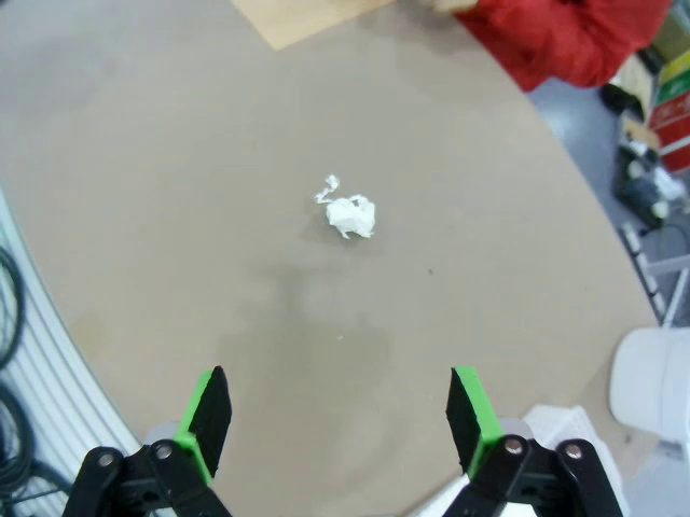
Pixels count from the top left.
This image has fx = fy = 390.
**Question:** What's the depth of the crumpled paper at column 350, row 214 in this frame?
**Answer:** 35.9 centimetres

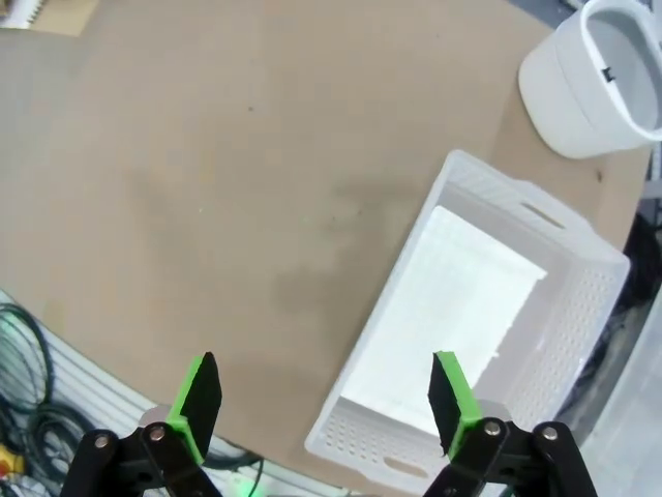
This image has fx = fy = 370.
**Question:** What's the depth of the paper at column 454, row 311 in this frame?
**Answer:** 36.6 centimetres

